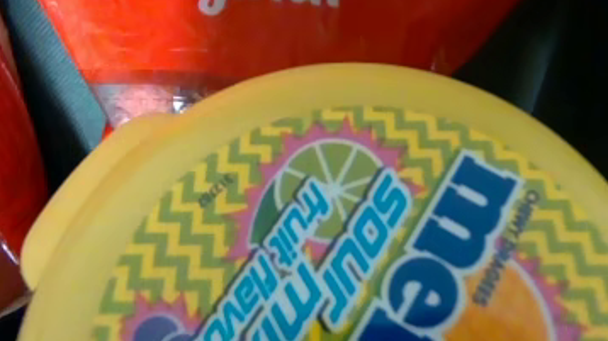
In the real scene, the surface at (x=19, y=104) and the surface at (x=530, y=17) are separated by 125 millimetres, point to point.
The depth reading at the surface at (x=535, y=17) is 116 millimetres.
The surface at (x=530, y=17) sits 117 millimetres from the camera.
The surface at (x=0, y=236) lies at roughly 138 millimetres from the camera.
